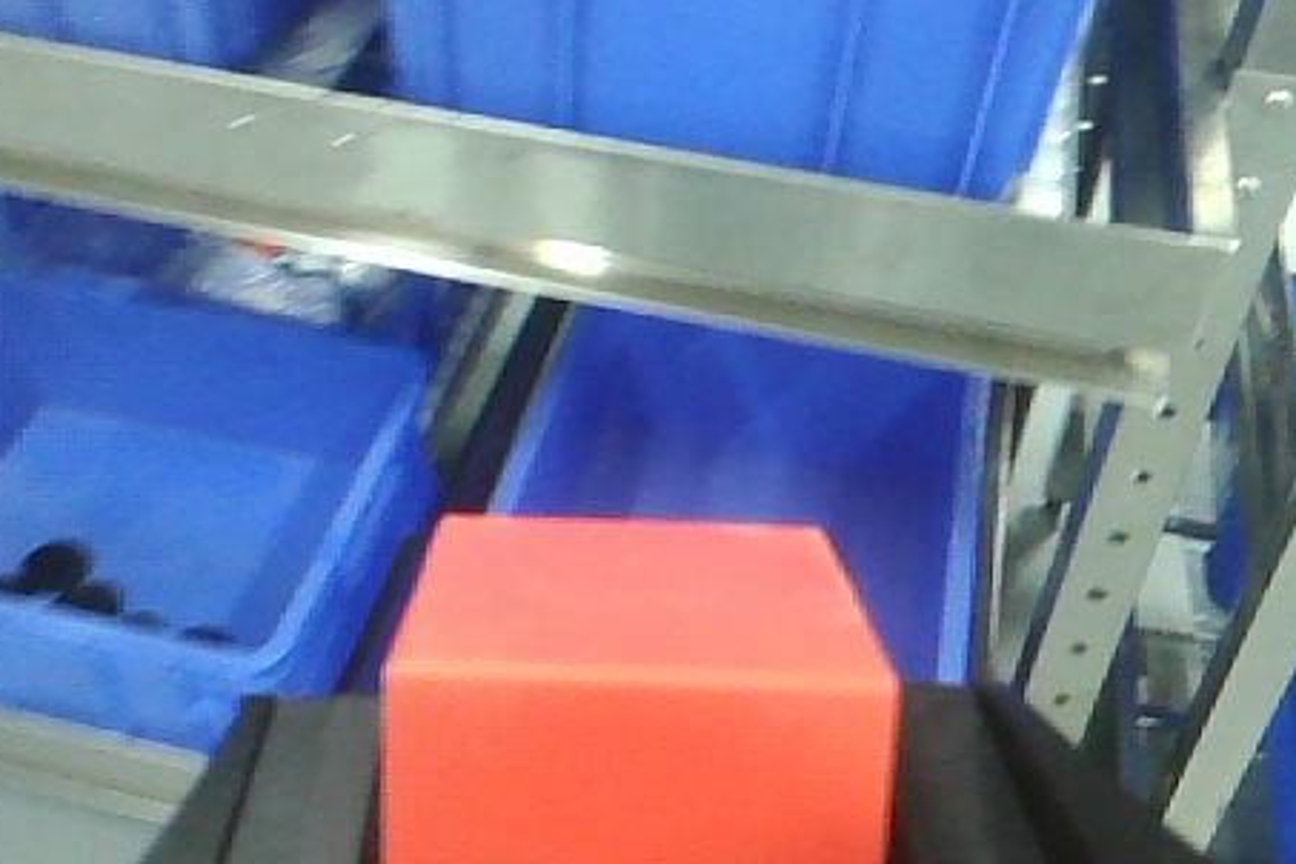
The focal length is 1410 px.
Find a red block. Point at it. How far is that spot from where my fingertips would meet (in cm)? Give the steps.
Where the fingertips would meet: pixel (622, 755), depth: about 12.0 cm
Red block: pixel (642, 710), depth: about 9.1 cm
Forward = object depth - fingertip depth = 9.1 - 12.0 = -2.9 cm
Right of the fingertips: about 0.1 cm
Down from the fingertips: about -1.0 cm
Total distance = sqrt(forward^2 + right^2 + down^2) = sqrt((-2.9)^2 + 0.1^2 + (-1.0)^2) = 3.1 cm
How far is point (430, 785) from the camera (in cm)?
9.2
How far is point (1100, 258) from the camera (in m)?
0.675
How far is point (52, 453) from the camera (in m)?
1.355
